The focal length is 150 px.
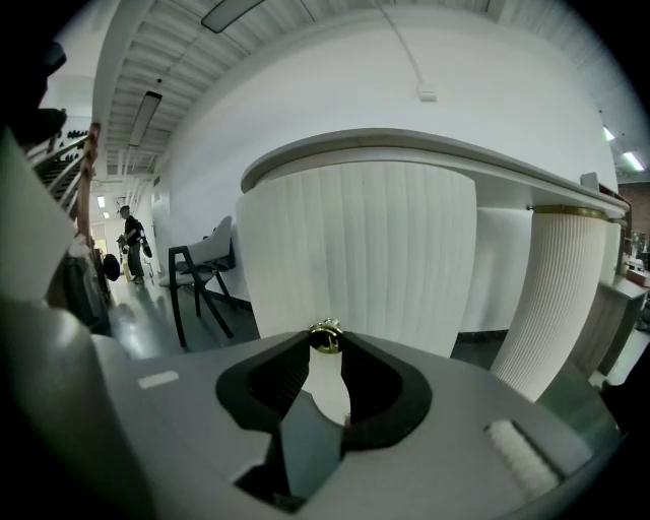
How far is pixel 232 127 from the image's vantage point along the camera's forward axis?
89.0 centimetres

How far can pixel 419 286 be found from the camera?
108 mm

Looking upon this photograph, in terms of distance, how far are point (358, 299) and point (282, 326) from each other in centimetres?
7.1

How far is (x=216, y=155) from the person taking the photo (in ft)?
3.284

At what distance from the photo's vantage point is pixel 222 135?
94.0cm

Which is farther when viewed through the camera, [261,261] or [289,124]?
[289,124]

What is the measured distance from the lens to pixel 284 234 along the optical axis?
0.110 m

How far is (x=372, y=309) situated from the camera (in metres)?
0.111

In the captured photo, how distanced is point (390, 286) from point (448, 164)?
15.8cm

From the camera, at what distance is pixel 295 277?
4.51 inches

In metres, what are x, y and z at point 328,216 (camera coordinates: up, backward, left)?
(0.028, -0.103, -0.001)

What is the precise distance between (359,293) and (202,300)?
1760 mm

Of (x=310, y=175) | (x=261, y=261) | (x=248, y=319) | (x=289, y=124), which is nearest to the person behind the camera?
(x=310, y=175)

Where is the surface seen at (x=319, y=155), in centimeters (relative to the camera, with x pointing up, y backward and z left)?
(10.8, -14.5, 0.8)

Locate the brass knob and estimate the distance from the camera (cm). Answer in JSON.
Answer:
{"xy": [326, 334], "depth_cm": 10.5}

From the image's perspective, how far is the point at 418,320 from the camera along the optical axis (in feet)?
0.367

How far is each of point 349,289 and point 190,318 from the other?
1.519m

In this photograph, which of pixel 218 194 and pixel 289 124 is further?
pixel 218 194
